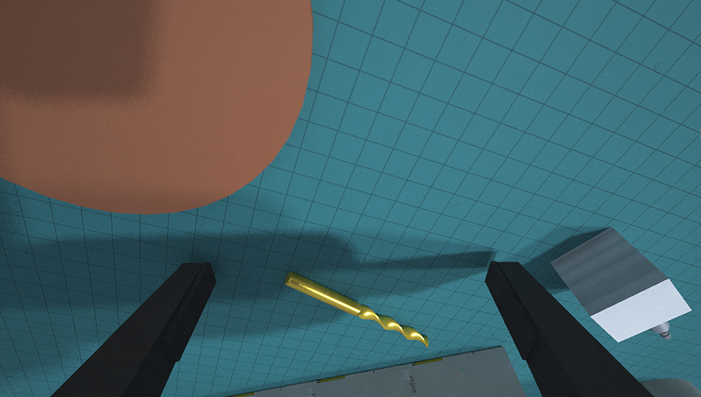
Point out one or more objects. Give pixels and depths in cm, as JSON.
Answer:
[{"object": "coaster", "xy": [148, 97], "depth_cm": 7.8}, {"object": "cube", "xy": [619, 285], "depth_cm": 10.3}]

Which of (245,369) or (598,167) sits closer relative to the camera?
(598,167)

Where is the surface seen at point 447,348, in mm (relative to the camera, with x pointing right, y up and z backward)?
(47, -73, -156)

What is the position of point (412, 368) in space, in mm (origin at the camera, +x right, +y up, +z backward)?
(30, -84, -159)

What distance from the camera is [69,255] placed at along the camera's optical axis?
11.1 cm

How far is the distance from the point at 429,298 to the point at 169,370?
0.094 meters

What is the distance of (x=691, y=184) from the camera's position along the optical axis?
105 millimetres

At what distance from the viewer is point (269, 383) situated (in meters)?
0.168

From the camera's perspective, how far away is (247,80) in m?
0.077

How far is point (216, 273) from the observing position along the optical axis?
119mm

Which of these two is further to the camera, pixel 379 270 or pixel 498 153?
pixel 379 270

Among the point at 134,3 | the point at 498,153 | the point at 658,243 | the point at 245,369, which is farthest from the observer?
the point at 245,369

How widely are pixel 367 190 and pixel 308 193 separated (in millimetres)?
18

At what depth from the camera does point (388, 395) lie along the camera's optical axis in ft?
0.498

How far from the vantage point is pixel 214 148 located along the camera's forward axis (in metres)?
0.086

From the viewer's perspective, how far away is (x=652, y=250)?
0.122 meters

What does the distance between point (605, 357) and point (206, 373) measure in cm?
16.4

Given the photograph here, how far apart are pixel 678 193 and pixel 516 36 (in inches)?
3.31
